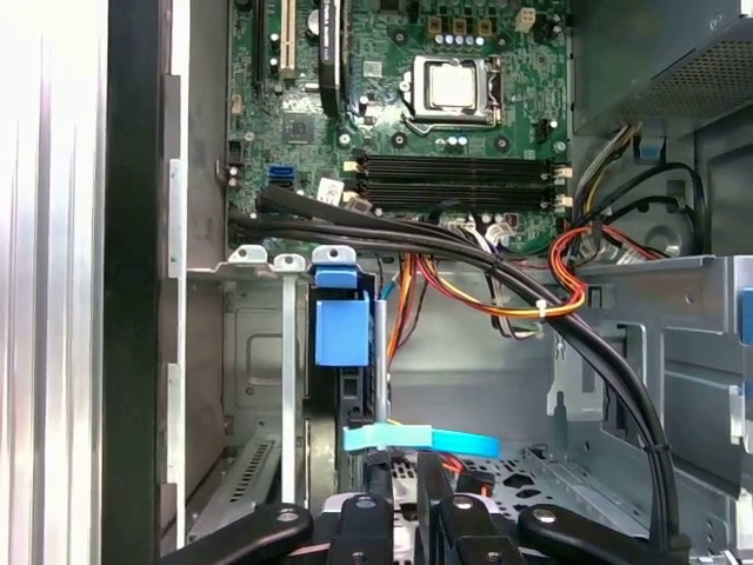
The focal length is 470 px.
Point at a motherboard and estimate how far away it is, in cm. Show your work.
Position in the image: (401, 108)
Opposite edges: (228, 125), (567, 125)
Size in the image = 567 − 228 = 339 px
True size ≈ 24.6 cm
Depth = focal length × true size ÷ size in the image = 470 × 24.6 ÷ 339 = 34.1 cm
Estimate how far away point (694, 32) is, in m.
0.23
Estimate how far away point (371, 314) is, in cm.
19.7
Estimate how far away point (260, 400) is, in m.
0.34
